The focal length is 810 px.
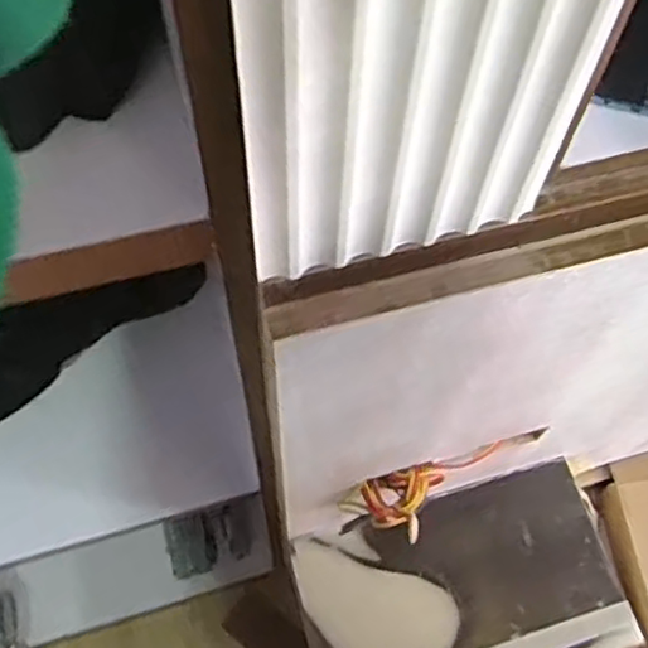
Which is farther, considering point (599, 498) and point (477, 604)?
point (599, 498)

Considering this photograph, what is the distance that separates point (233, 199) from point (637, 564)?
0.851 m

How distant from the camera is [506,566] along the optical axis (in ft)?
3.014

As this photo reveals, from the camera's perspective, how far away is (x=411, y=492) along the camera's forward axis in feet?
2.645

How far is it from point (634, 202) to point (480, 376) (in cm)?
18.7

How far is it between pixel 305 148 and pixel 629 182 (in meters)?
0.247

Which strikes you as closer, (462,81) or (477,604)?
(462,81)

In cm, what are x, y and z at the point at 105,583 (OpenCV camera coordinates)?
(-34.6, 40.9, 133.6)

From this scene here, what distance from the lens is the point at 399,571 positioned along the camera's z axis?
35.94 inches

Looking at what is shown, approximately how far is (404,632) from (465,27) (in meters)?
0.721

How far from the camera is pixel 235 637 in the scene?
54.44 inches

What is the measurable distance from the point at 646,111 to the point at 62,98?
0.353 meters

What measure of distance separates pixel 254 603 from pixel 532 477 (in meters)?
0.645

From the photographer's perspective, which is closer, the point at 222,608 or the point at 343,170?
the point at 343,170

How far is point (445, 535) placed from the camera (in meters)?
0.921

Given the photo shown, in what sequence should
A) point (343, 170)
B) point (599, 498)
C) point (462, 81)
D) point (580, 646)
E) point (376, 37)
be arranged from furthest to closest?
point (599, 498)
point (580, 646)
point (343, 170)
point (462, 81)
point (376, 37)

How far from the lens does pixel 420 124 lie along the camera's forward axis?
1.228ft

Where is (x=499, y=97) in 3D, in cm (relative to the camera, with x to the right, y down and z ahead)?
(8.3, -10.7, 37.4)

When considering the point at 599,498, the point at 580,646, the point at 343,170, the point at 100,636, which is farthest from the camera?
the point at 100,636

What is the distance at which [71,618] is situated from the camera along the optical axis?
1.325m

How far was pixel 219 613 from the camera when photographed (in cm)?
139.1

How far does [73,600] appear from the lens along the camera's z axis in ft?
4.375

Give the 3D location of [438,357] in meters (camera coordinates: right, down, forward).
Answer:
(0.078, 0.022, 0.549)
